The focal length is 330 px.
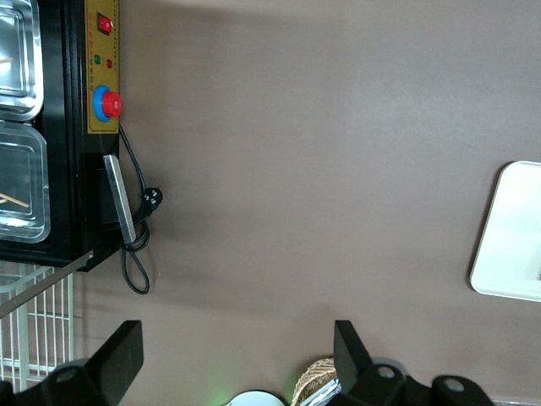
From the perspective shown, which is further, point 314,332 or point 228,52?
point 314,332

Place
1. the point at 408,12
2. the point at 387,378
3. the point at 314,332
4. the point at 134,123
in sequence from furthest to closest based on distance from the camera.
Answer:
the point at 314,332, the point at 134,123, the point at 408,12, the point at 387,378

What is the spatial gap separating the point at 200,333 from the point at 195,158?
1.195ft

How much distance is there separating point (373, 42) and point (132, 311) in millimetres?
693

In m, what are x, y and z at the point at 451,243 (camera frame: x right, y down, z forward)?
(0.334, 0.067, 0.609)

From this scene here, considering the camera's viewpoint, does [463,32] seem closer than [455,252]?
Yes

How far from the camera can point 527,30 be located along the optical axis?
527 mm

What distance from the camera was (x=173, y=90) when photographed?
581 mm

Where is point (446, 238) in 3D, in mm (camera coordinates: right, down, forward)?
(324, 59, 608)

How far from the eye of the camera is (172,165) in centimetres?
61.1

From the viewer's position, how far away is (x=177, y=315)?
0.68m

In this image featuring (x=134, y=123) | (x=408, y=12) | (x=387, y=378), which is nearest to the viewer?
(x=387, y=378)

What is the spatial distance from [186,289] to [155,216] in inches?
6.30

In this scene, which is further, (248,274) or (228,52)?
(248,274)

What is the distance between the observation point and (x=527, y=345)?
64.2 centimetres

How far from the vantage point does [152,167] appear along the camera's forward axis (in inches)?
24.20

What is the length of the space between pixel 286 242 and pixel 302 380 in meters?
0.28

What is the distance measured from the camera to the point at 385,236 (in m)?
0.61

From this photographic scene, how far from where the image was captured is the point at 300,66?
56.0cm

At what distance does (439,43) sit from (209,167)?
443 millimetres

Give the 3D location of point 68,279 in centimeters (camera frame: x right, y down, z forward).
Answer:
(-42.8, 15.1, 68.0)

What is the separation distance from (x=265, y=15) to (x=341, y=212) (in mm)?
365

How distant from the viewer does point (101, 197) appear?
526 millimetres
